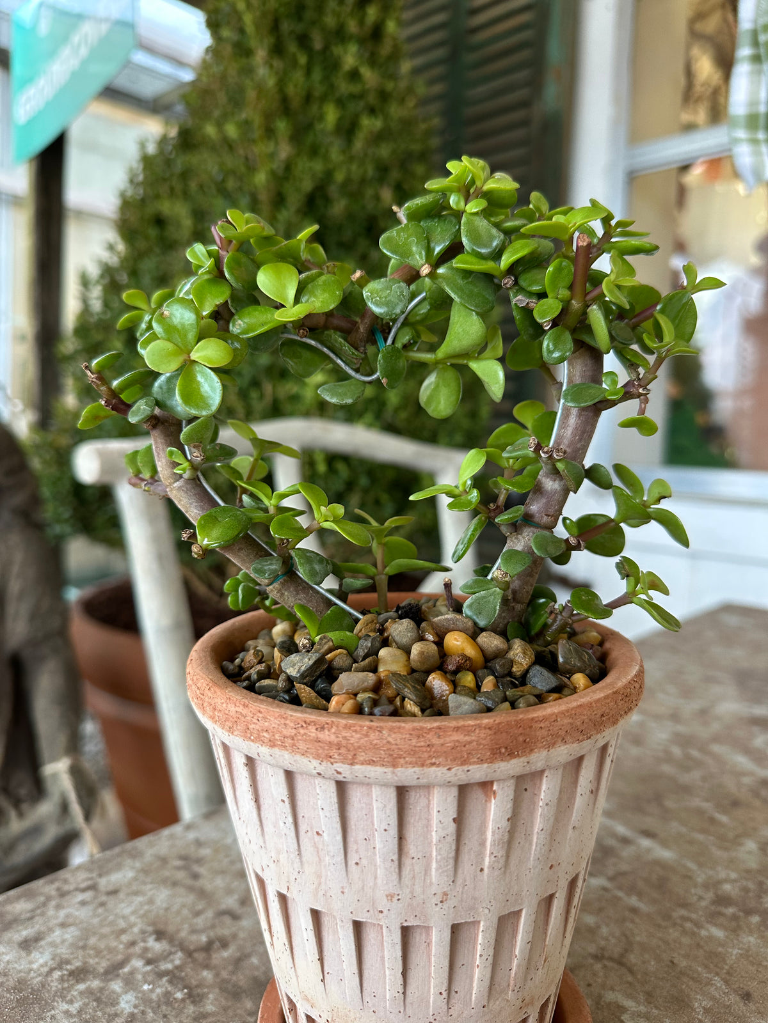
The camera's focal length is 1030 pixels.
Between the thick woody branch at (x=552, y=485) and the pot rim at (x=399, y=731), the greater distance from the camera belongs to the thick woody branch.
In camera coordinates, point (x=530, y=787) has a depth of 32.7 cm.
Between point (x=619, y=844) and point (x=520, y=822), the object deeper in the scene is point (x=619, y=844).
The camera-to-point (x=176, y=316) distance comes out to 33.8 cm.
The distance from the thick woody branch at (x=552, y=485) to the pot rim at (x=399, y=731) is 11.4 cm.
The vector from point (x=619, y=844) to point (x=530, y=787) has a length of 24.6 cm.
